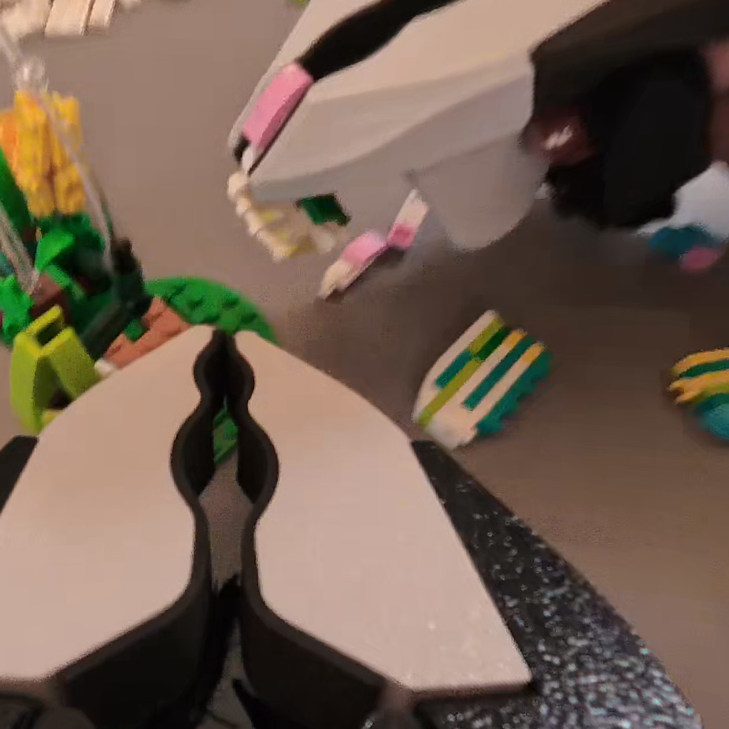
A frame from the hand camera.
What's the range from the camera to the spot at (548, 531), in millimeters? roughly 185 mm
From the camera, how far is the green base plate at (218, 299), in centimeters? roughly 19.9 cm
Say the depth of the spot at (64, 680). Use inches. roughly 2.2 in
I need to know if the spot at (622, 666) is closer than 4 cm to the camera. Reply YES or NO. NO
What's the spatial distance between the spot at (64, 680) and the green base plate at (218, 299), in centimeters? roughly 15.2 cm
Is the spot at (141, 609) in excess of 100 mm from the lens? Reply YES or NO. NO
